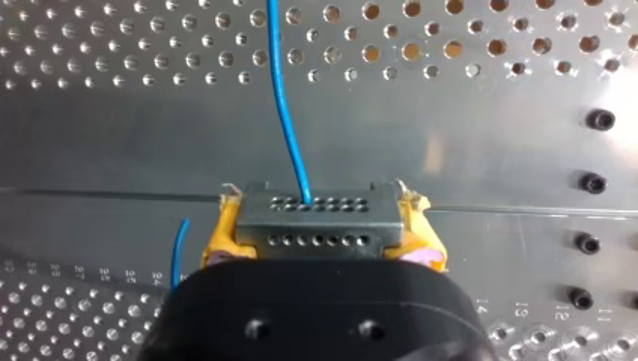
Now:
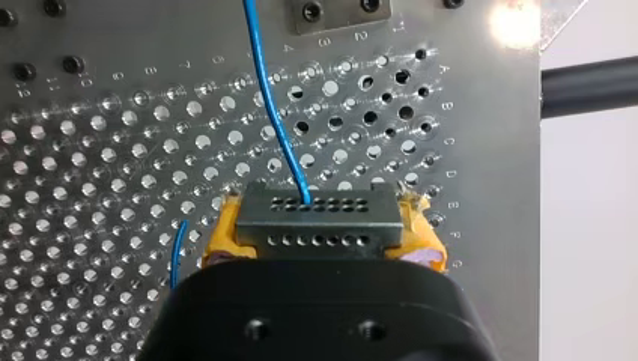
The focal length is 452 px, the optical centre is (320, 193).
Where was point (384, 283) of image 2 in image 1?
on the gripper
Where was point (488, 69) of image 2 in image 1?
out of view
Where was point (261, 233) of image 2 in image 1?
moved
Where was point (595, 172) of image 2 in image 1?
out of view
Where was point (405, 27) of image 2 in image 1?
out of view
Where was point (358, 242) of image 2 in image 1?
moved
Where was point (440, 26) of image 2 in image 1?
out of view
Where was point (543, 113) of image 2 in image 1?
out of view
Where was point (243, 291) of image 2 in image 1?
on the gripper
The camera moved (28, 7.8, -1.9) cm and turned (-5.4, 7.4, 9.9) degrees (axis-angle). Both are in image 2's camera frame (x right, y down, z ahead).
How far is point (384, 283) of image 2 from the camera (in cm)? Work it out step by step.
In image 1: it moves with the camera, so can't triangulate
Estimated depth ~ 8.4 cm
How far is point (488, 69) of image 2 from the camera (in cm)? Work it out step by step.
In image 1: out of view, so can't triangulate
Estimated depth ~ 26.5 cm
